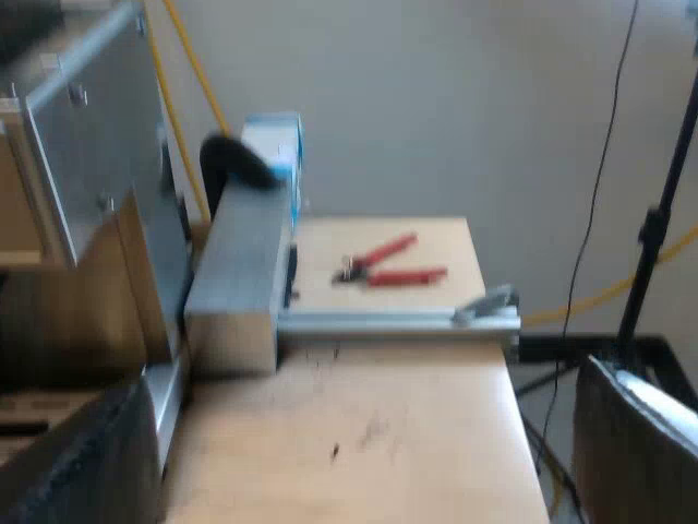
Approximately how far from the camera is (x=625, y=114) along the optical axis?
52.20 inches

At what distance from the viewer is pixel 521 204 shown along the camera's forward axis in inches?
56.98

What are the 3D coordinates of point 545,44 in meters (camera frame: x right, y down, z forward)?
(0.349, -0.428, 1.252)

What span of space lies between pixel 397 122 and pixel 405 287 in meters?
0.656

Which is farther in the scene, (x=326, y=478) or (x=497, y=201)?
(x=497, y=201)

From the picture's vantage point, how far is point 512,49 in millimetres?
1258

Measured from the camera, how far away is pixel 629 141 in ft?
4.457

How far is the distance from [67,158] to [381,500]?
340 millimetres

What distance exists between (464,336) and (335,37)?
77.7 cm

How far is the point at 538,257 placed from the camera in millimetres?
1525

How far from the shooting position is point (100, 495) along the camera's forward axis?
0.081 m

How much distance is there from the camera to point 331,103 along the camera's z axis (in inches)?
52.10

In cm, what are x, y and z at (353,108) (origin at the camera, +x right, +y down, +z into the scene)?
(-0.9, -32.9, 132.9)

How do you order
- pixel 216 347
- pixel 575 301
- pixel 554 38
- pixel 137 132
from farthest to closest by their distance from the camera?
1. pixel 575 301
2. pixel 554 38
3. pixel 216 347
4. pixel 137 132

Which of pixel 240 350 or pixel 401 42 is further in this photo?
pixel 401 42

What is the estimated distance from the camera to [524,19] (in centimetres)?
122.6

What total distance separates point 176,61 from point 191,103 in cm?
8.2

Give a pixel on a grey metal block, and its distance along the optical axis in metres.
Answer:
[241,284], 0.637 metres
